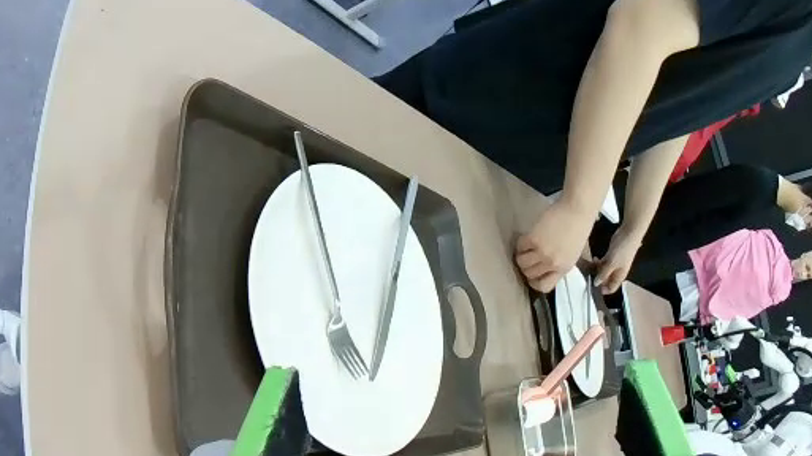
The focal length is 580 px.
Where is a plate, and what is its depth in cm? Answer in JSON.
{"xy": [290, 307], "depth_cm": 42.2}
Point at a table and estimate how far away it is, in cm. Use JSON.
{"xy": [94, 228], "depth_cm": 30.8}
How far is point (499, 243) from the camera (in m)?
0.847
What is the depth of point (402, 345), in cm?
53.9
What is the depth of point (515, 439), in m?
0.630
